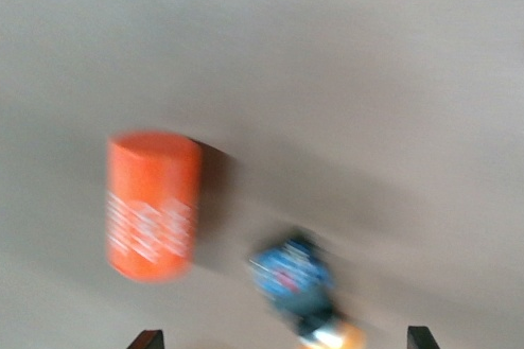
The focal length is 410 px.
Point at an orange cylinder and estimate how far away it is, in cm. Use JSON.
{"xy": [154, 166], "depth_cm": 21.9}
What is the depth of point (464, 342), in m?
0.257
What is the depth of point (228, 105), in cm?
24.1
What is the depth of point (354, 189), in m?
0.241
